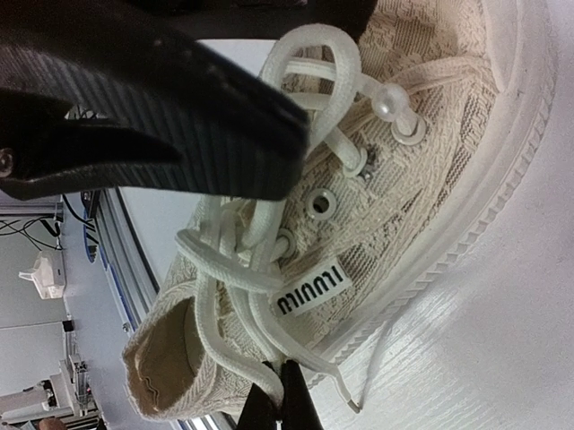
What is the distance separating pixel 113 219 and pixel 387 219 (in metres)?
0.345

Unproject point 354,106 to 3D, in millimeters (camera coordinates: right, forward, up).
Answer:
(20, 77, 29)

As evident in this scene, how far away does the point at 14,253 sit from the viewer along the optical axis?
1189 millimetres

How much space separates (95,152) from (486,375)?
0.146 m

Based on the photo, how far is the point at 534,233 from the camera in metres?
0.084

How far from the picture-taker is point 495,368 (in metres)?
0.091

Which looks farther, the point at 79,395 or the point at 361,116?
the point at 79,395

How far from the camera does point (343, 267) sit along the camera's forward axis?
0.079 metres

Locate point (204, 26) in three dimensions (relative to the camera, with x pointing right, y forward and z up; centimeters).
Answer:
(-2.2, 7.7, 5.6)

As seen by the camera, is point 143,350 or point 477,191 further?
point 143,350

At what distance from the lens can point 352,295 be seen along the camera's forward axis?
8.3 centimetres

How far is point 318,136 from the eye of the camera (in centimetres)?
8.0

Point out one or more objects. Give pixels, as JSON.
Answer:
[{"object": "lace strand", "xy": [207, 326]}]

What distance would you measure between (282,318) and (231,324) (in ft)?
0.055

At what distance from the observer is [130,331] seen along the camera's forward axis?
291mm

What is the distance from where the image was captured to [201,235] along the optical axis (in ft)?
0.275

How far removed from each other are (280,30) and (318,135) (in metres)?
0.030

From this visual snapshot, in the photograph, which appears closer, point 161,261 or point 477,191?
point 477,191
